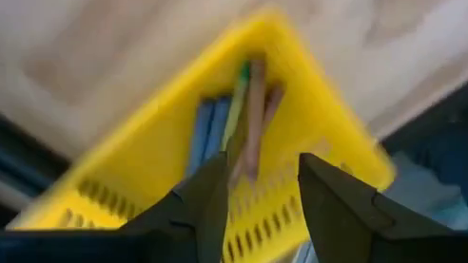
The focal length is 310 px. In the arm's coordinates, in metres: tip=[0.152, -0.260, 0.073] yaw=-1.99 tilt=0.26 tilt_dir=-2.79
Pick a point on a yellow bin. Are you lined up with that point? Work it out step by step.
Yellow bin: at (129, 171)
Spot straight below the gripper: (230, 78)
Error right in the image: about -0.064 m
Error up in the image: about -0.059 m
Image right, in the arm's axes = (cos(yaw), sin(yaw)) = (cos(-1.99), sin(-1.99)) = (-0.407, -0.913)
Image up, in the arm's axes = (-sin(yaw), cos(yaw)) = (0.913, -0.407)
Move = error right * image right + error up * image up = -0.064 * (-0.407, -0.913) + (-0.059) * (0.913, -0.407) = (-0.028, 0.082) m
New position = tip + move = (0.152, -0.260) + (-0.028, 0.082) = (0.124, -0.178) m
Length of the move = sqrt((-0.028)^2 + 0.082^2) = 0.087 m
Lined up (within 0.02 m)? 0.087 >= 0.02, so no
